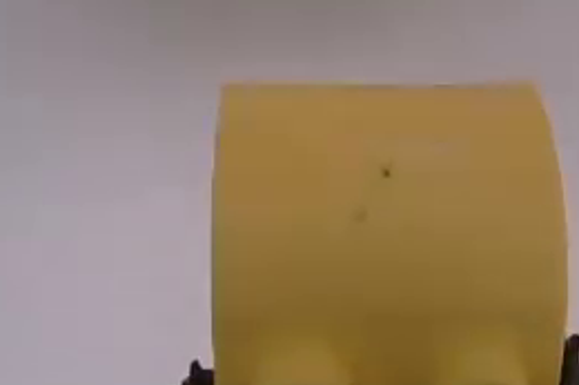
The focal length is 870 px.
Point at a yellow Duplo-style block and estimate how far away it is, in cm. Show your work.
Pixel: (388, 219)
Opposite edges: (214, 343), (562, 343)
Size in the image = 562 − 214 = 348 px
Physical size ≈ 3.1 cm
Distance from the camera = focal length × physical size ÷ size in the image = 870 × 3.1 ÷ 348 = 7.8 cm
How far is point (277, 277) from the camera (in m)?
0.08
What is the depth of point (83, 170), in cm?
15.9
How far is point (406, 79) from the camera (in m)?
0.16
